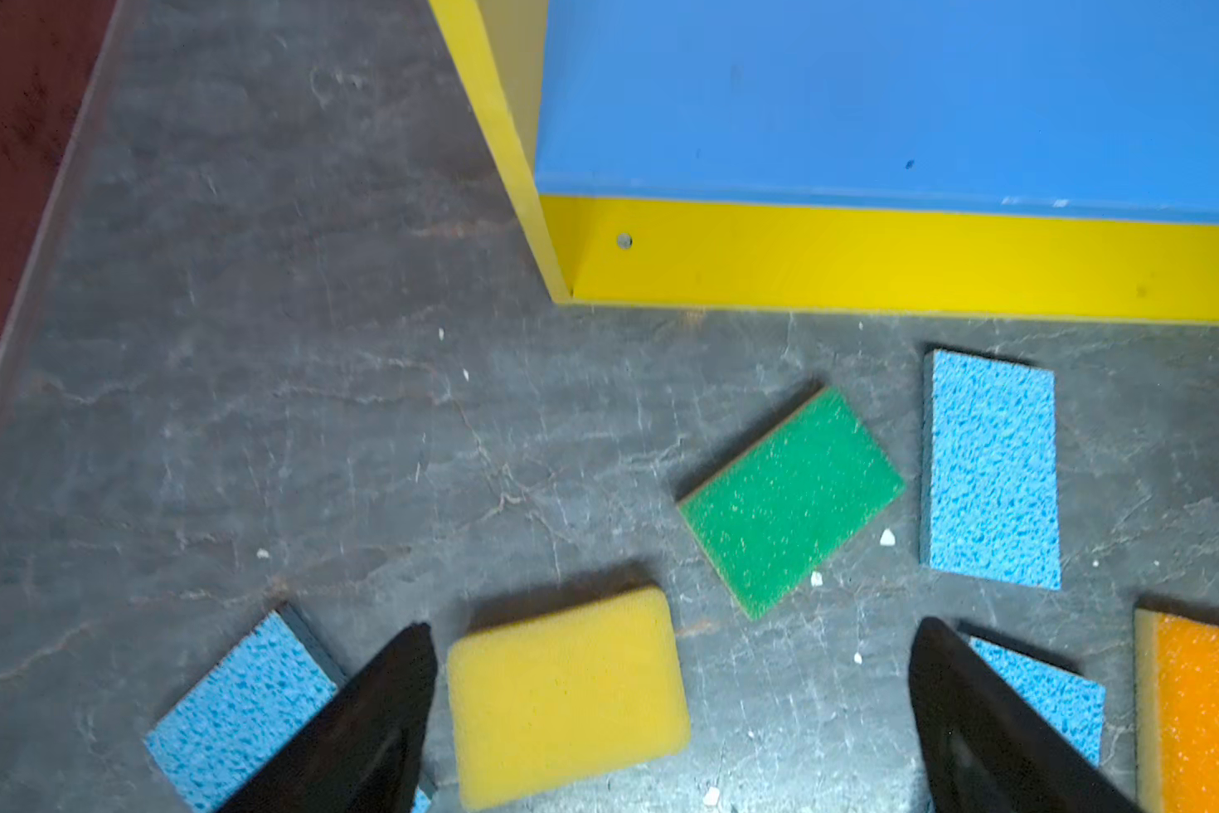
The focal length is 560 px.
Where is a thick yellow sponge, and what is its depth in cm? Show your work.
Location: (566, 693)
Edge pixels: (452, 727), (680, 667)
Size in pixels = √((680 − 452)² + (727 − 667)²) = 236 px
True size ≈ 11.2 cm
Distance from the camera = focal length × true size / size in pixels = 560 × 11.2 / 236 = 26.6 cm
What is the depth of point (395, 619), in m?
0.303
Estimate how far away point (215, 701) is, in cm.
27.5
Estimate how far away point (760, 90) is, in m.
0.231
